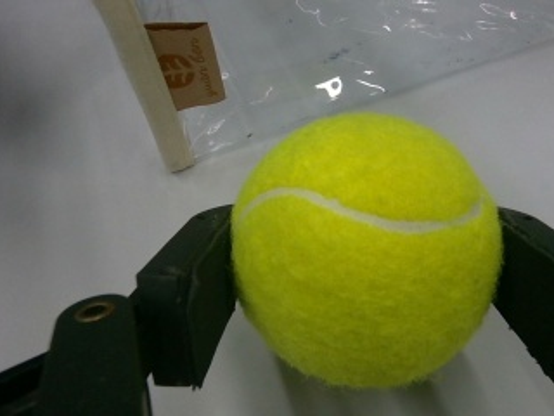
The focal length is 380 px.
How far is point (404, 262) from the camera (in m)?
0.066
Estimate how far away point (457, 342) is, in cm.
7.5
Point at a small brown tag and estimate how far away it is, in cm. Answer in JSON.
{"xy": [186, 65], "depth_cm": 11.7}
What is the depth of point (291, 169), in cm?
7.2
